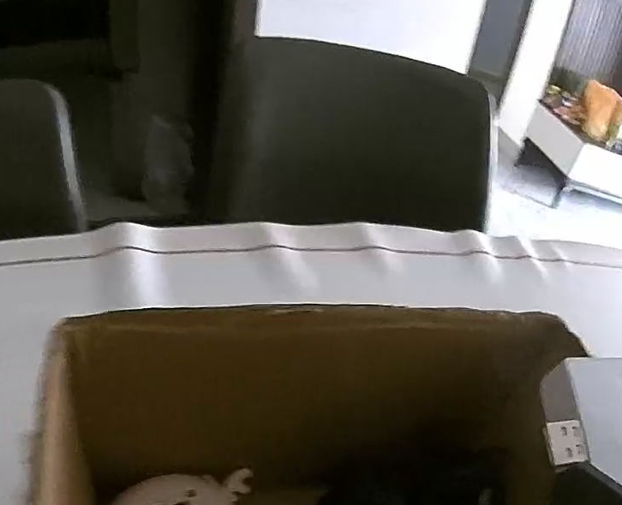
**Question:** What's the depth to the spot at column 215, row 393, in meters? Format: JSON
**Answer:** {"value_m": 0.211}

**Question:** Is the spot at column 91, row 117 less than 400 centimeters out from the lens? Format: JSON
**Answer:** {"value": true}

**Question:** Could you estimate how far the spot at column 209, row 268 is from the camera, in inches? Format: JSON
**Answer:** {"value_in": 17.0}

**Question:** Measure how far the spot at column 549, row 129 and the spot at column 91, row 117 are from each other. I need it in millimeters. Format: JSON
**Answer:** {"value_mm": 2133}

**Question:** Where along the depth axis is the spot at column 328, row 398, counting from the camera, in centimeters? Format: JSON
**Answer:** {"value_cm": 23.3}

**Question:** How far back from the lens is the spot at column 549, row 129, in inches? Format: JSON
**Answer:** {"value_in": 95.8}

